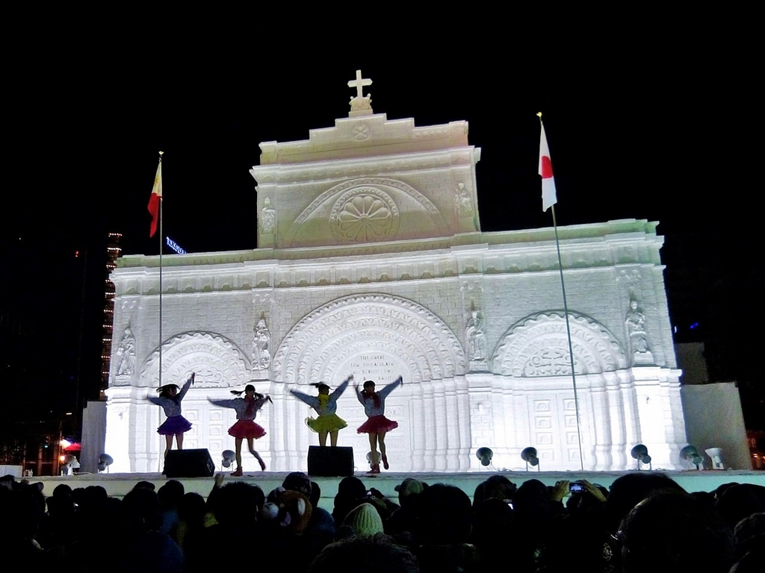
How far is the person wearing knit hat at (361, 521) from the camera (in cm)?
491.8
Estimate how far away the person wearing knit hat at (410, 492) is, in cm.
669.9
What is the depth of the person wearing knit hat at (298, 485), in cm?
630.5
